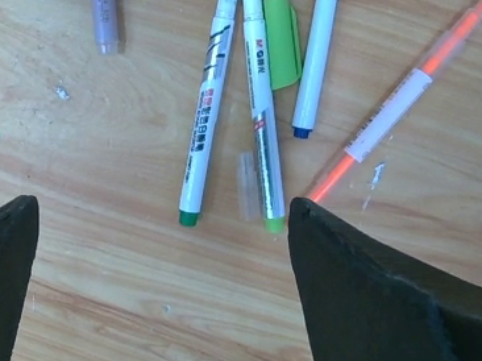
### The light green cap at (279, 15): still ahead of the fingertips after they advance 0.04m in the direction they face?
yes

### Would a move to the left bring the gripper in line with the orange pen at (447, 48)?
no

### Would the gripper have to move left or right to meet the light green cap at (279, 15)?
right

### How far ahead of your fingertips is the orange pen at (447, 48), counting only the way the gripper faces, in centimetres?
9.6cm

